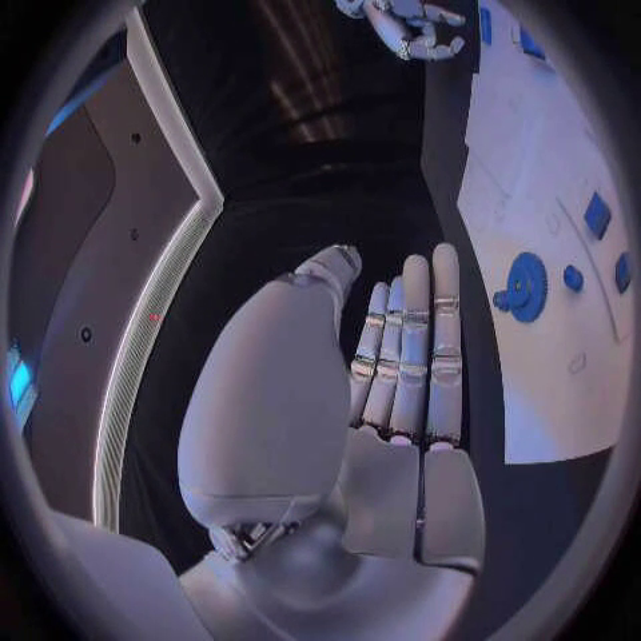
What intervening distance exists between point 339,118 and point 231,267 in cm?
90.7

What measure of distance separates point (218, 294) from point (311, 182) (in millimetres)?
809

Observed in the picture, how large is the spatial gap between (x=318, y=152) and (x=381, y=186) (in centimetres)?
43.2

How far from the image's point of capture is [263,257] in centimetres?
89.3

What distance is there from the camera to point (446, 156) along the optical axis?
315mm

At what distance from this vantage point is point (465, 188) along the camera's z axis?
0.25 metres

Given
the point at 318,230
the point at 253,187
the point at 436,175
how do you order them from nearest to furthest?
the point at 436,175 → the point at 318,230 → the point at 253,187

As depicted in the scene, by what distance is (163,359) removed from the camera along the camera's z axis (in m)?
0.83

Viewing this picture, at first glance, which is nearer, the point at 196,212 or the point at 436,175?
the point at 436,175

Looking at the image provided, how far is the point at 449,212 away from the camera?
1.167 ft

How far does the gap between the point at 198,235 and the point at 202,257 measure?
20.2 centimetres

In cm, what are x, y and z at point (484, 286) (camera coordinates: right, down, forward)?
(26.8, -4.5, 22.7)

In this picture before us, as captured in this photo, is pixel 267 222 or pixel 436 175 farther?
pixel 267 222

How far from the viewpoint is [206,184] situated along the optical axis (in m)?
1.09

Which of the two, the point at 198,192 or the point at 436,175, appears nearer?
the point at 436,175

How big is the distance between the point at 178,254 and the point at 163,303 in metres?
0.31

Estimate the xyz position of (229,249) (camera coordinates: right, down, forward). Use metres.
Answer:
(-0.596, -0.363, 1.019)

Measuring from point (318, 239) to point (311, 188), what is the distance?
40.1cm

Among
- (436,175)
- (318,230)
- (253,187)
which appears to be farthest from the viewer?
(253,187)

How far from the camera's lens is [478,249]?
0.23 meters

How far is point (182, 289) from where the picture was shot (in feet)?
3.37

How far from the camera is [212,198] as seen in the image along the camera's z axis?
118.1 centimetres

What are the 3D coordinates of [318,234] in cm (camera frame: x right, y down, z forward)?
(-2.3, -34.1, 85.3)
